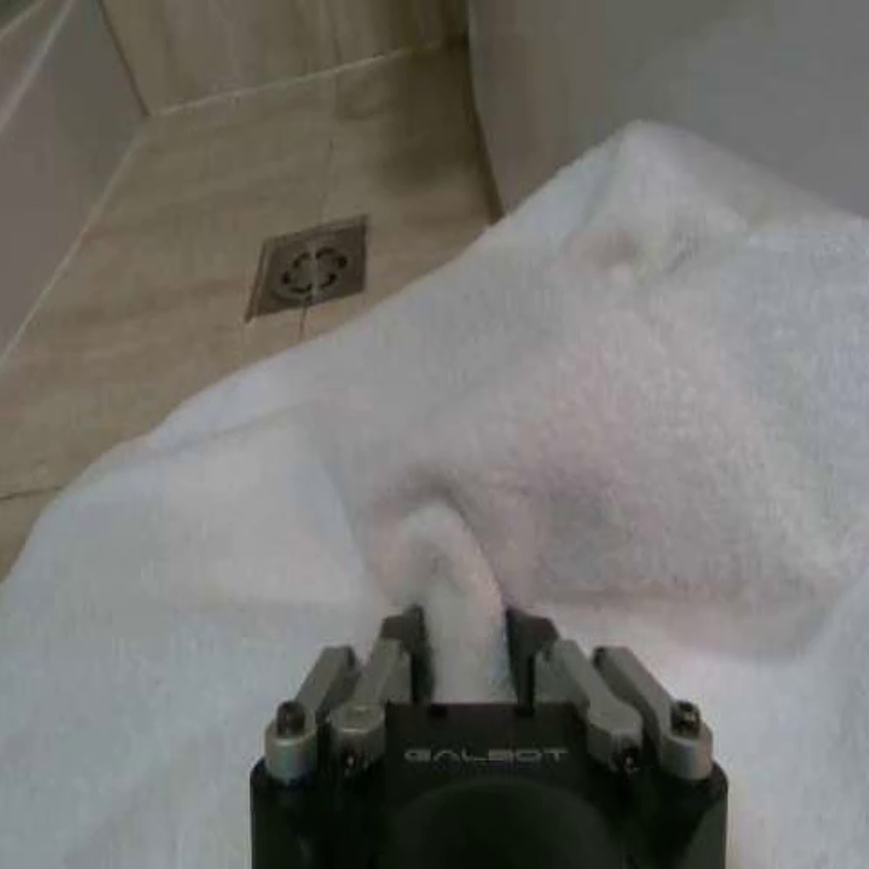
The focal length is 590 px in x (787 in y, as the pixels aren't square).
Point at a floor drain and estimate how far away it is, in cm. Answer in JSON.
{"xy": [308, 270], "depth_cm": 49.0}
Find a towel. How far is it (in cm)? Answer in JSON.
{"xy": [614, 455], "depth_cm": 19.6}
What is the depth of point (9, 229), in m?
0.516
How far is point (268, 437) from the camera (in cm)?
28.1
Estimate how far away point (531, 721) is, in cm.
13.2
